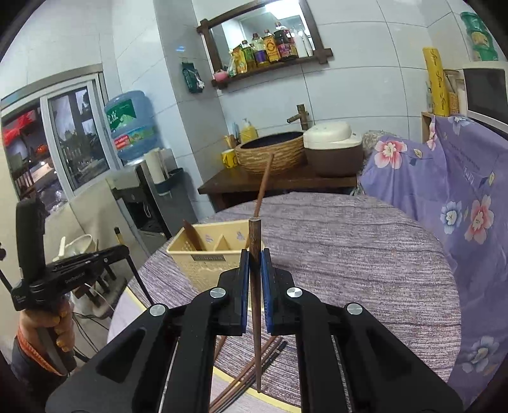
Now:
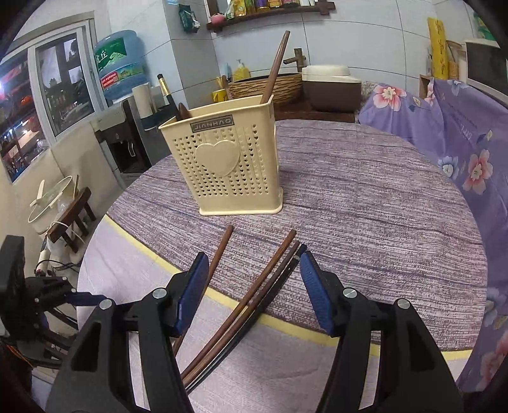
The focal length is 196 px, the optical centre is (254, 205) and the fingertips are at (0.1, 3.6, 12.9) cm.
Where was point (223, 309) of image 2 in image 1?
[223, 382]
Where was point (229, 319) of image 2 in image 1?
[226, 388]
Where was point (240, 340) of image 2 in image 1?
[233, 402]
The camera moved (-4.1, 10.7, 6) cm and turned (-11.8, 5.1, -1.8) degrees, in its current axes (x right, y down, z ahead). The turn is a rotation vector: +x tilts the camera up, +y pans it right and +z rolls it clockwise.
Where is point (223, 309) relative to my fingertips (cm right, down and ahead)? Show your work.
Match in image 1: (223, 382)
Lens distortion: too large to triangulate
Depth ≈ 18.4 cm
Right of the camera ≈ -3.3 cm
Down from the camera ≈ 11.0 cm
Offset = (right, down, depth) - fingertips = (-3.3, 11.0, 18.4) - (0.1, 3.6, 12.9) = (-3.4, 7.4, 5.5) cm
Between the fingers? no
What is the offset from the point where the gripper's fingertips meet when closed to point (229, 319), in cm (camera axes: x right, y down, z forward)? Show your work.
Match in image 1: (226, 388)
Lens distortion: too large to triangulate
Depth ≈ 17.2 cm
Right of the camera ≈ -2.5 cm
Down from the camera ≈ 11.4 cm
Offset = (right, down, depth) - fingertips = (-2.5, 11.4, 17.2) - (0.1, 3.6, 12.9) = (-2.6, 7.8, 4.3) cm
Between the fingers? no
